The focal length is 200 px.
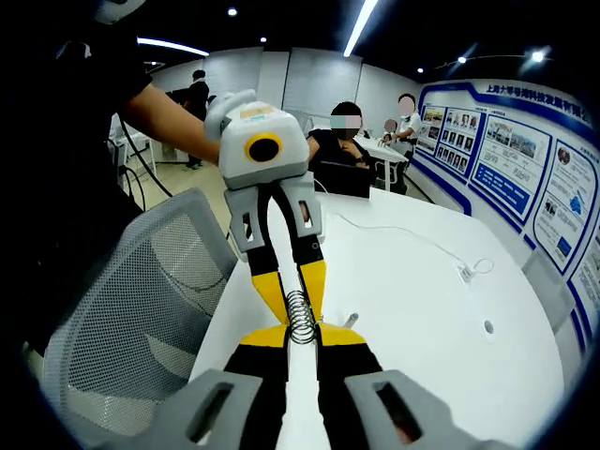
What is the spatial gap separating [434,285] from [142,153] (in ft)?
17.54

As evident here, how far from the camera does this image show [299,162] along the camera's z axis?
0.527 feet

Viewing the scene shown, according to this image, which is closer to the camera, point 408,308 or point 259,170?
point 259,170

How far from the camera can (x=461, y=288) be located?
1.248 feet

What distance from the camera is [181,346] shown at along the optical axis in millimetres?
237

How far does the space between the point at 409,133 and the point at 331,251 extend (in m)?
2.50

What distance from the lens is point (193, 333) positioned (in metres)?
0.27

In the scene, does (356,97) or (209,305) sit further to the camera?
(356,97)

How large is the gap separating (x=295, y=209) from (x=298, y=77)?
487.8 cm

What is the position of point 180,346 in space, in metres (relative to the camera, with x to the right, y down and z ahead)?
(-0.201, 0.187, 0.235)

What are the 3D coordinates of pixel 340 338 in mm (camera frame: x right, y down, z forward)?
(18, 51, 83)

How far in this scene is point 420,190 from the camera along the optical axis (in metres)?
3.66

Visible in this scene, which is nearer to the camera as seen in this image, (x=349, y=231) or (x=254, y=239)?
(x=254, y=239)

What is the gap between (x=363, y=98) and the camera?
12.039 ft

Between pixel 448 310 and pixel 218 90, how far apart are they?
5.62 metres

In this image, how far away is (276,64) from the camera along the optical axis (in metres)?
3.32

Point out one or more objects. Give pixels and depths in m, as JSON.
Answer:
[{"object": "short metal pin", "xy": [352, 321], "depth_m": 0.245}]

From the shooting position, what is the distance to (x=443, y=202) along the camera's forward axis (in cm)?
272.2
